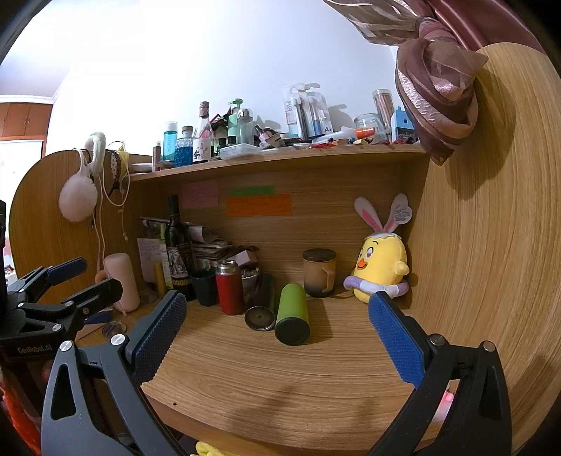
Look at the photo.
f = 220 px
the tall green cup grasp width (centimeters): 5.8
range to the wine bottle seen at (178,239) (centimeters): 53.2
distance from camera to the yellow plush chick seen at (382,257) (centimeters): 44.5
